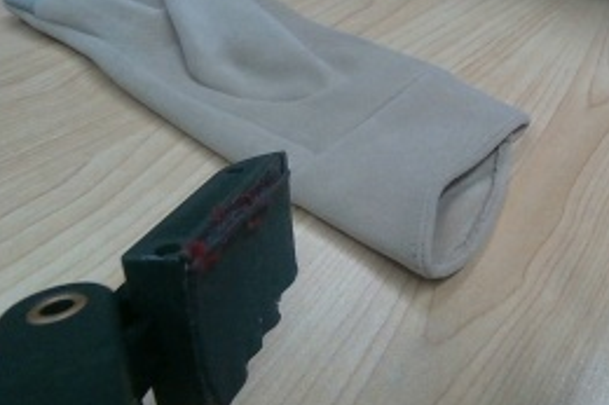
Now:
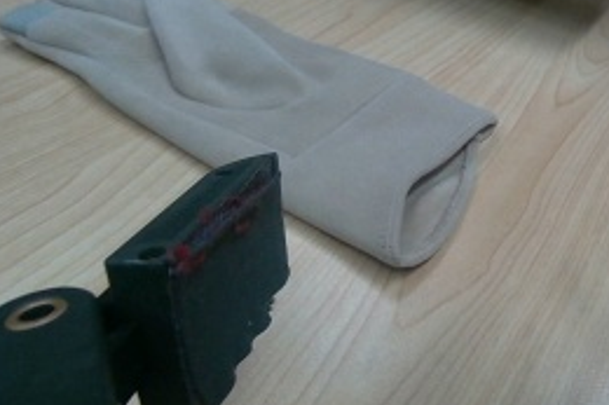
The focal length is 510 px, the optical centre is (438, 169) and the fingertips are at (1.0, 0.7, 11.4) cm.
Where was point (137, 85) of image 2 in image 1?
[149, 70]
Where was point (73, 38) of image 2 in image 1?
[83, 17]
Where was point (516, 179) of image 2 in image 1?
[550, 184]
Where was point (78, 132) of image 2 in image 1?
[87, 117]
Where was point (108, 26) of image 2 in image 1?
[120, 6]
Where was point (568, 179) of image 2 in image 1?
[603, 186]
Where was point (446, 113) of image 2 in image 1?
[476, 111]
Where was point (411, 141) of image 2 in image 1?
[440, 140]
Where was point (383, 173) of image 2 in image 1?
[411, 175]
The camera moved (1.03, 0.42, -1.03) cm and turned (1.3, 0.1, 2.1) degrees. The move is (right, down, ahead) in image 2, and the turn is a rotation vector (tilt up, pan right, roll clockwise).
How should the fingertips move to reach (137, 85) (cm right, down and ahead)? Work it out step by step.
Same point in image 1: (149, 70)
Lens distortion: small
With the camera's turn undone = (149, 70) rotated by (-1.3, -0.1, -2.1) degrees = (146, 92)
Shift in x = 146 - 137 = 9 px, too small to triangulate
Estimated depth ≈ 22.1 cm
Right of the camera ≈ -13.2 cm
Down from the camera ≈ -3.7 cm
From the fingertips = (right, down, depth) - fingertips = (-13.2, -3.7, 22.1) - (1.0, 0.7, 11.4) = (-14.2, -4.4, 10.7) cm
Between the fingers? no
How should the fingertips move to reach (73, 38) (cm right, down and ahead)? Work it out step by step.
Same point in image 1: (83, 17)
Lens distortion: small
With the camera's turn undone = (83, 17) rotated by (-1.3, -0.1, -2.1) degrees = (79, 42)
Shift in x = 79 - 73 = 6 px, too small to triangulate
Estimated depth ≈ 23.7 cm
Right of the camera = (x - centre x) * depth / focal length = (73 - 438) * 23.7 / 510 = -17.0 cm
Down from the camera = (y - centre y) * depth / focal length = (38 - 169) * 23.7 / 510 = -6.1 cm
From the fingertips = (right, down, depth) - fingertips = (-17.0, -6.1, 23.7) - (1.0, 0.7, 11.4) = (-18.0, -6.8, 12.3) cm
Between the fingers? no
